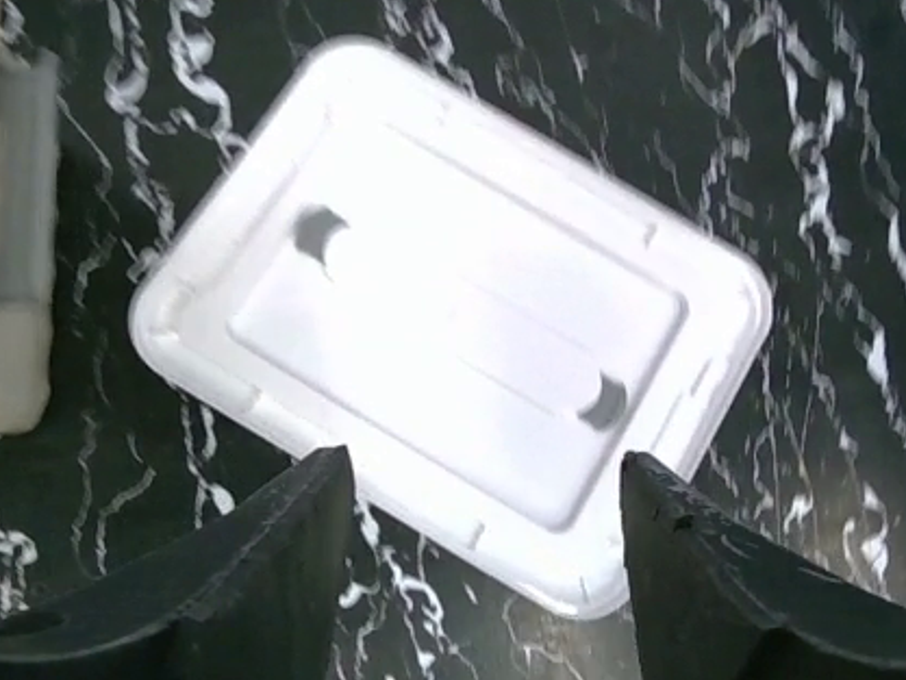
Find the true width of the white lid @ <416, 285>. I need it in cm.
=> 29.5 cm
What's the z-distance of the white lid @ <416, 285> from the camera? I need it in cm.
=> 46.2 cm
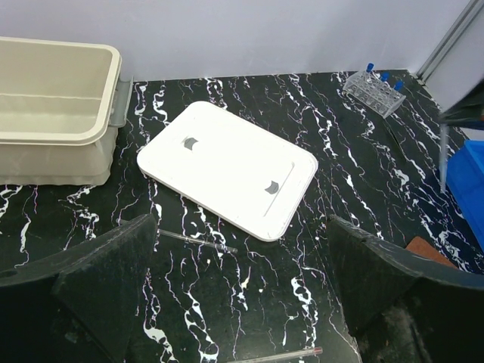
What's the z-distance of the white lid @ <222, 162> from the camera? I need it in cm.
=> 56.3 cm
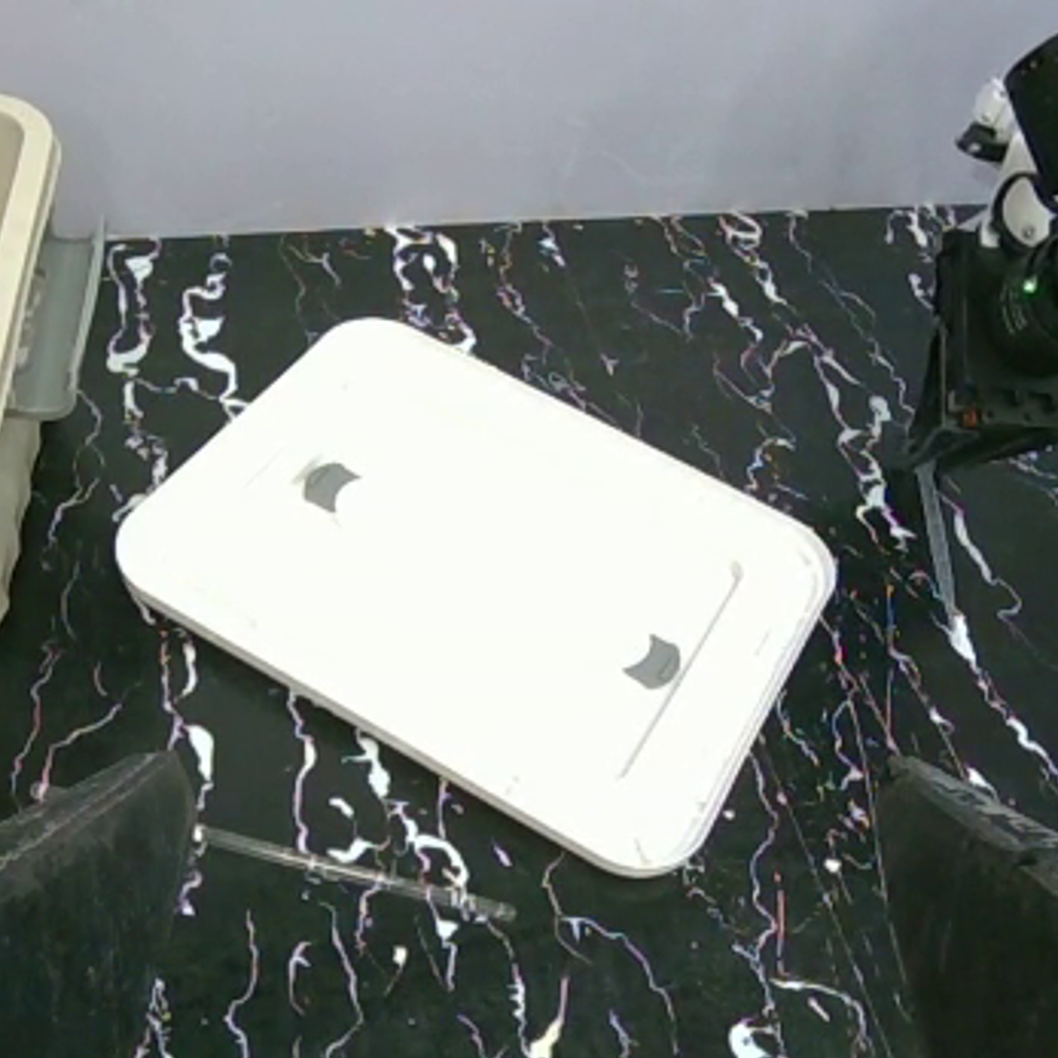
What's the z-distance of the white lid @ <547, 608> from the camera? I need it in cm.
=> 56.2 cm
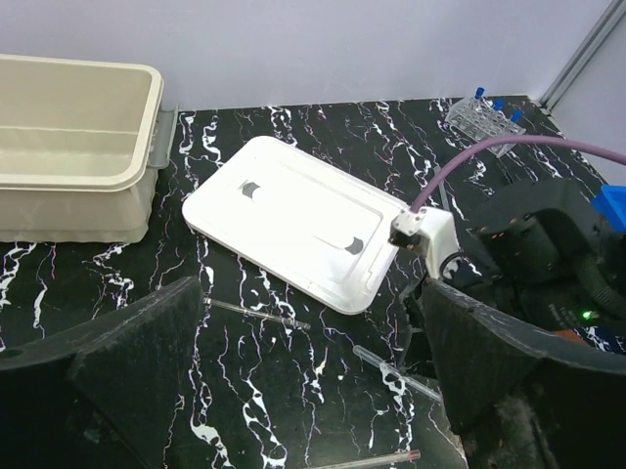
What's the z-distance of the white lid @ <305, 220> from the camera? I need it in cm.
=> 56.6 cm
